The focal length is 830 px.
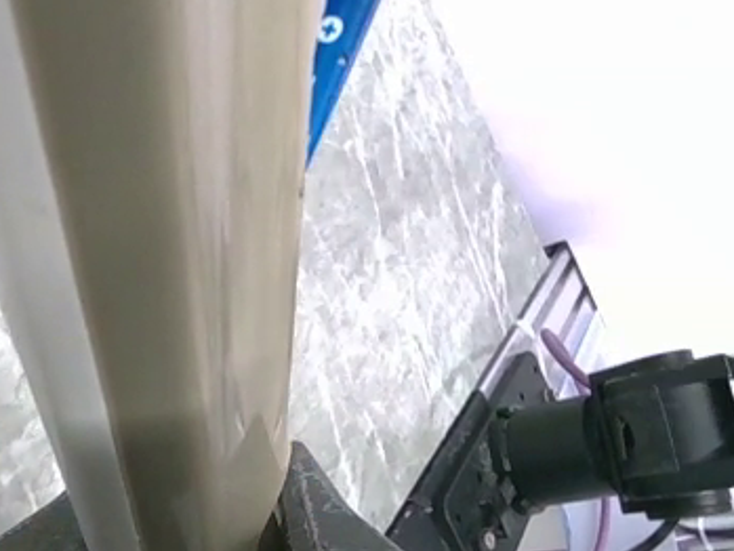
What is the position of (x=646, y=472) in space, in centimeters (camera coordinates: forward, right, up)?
(44.7, 14.6, -10.4)

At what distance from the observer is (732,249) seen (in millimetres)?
726

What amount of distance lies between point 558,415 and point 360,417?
14.0 cm

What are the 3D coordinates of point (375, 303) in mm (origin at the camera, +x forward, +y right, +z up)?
(473, 4, -17)

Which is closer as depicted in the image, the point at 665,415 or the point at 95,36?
the point at 95,36

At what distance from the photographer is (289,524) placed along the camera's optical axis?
101 millimetres

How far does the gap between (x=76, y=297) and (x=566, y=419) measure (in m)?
0.473

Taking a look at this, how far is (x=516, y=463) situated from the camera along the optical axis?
1.667 ft

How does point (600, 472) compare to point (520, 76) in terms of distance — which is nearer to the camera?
point (600, 472)

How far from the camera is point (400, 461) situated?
17.39 inches

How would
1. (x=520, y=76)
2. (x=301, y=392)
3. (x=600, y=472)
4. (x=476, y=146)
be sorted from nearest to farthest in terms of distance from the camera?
(x=301, y=392) → (x=600, y=472) → (x=476, y=146) → (x=520, y=76)

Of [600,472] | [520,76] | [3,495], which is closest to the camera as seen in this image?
[3,495]

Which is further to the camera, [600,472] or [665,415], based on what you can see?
[600,472]

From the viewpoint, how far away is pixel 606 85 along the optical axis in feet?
2.329

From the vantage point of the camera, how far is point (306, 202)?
44.6cm

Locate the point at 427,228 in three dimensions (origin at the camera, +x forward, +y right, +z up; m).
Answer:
(0.561, 0.039, 0.030)

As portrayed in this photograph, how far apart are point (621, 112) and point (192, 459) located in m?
0.700

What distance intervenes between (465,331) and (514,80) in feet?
0.888

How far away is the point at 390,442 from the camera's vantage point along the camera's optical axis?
1.443 ft

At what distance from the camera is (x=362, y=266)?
1.556 ft

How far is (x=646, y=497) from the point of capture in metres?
0.453

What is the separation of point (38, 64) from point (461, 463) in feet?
1.512

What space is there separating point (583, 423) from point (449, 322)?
105mm
